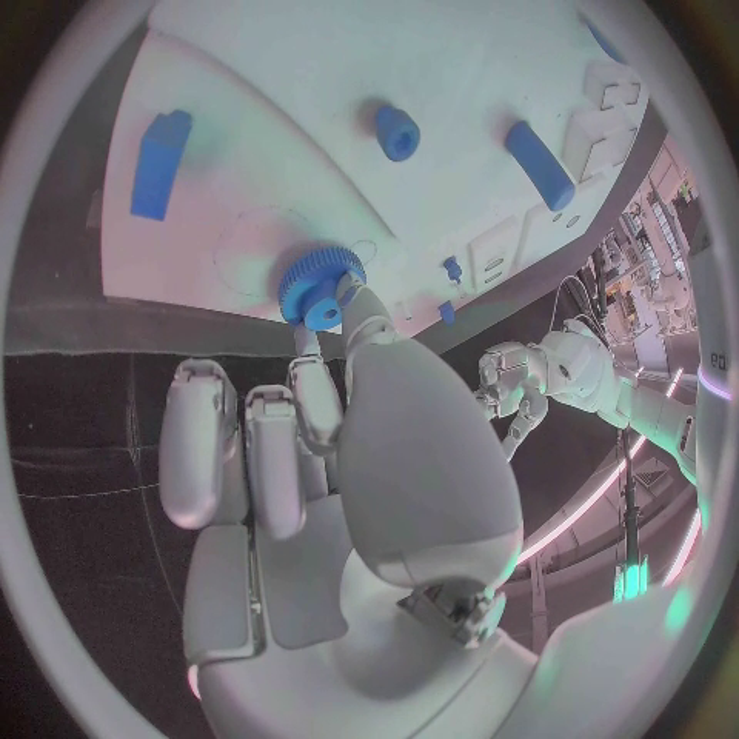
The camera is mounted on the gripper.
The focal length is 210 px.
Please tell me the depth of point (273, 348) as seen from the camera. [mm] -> 222 millimeters
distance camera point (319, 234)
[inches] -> 4.4 inches
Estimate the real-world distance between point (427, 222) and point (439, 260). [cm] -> 7.6 centimeters
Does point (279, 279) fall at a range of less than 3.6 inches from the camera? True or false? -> false
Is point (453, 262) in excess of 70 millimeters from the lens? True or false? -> true
